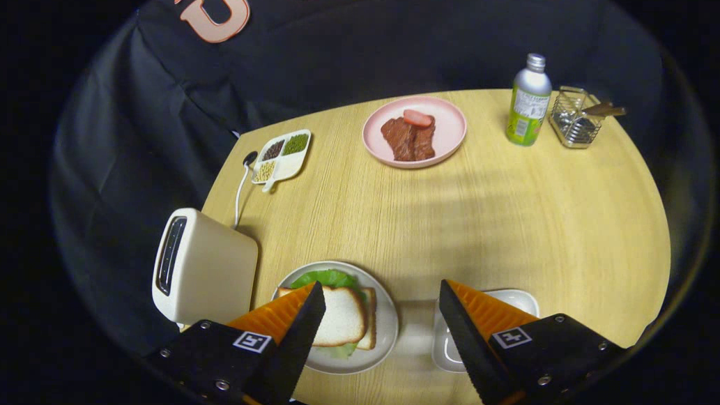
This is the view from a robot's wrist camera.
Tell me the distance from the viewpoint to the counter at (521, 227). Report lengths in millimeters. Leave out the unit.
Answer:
268
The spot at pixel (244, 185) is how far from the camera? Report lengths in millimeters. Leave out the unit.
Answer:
547
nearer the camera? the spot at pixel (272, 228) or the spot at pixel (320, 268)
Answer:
spot at pixel (320, 268)
